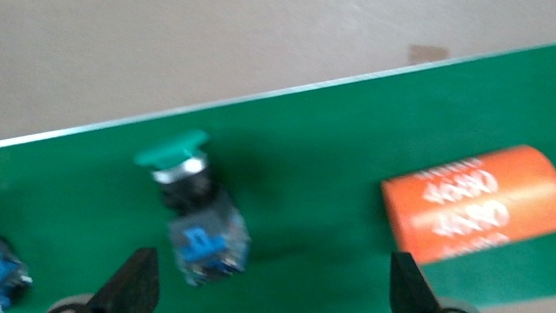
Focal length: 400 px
(1) Check: the orange cylinder lies to the left of the end effector?
Solution: No.
(2) How far does the orange cylinder lie from the point of view of this shot? Reply in plain English.
Solution: 20.0 centimeters, roughly.
